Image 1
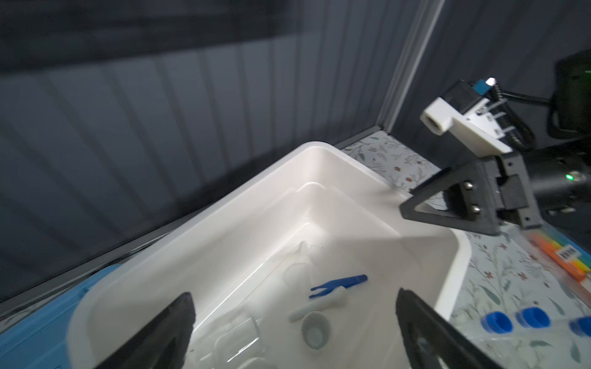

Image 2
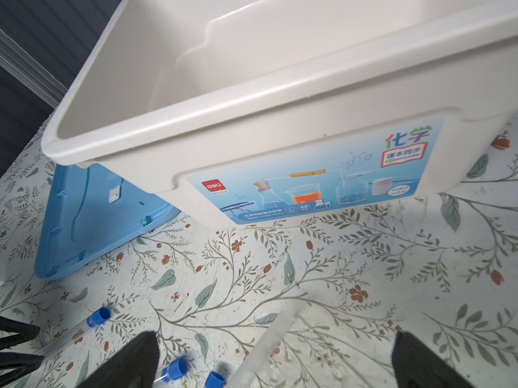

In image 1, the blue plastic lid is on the right.
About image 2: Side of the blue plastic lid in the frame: left.
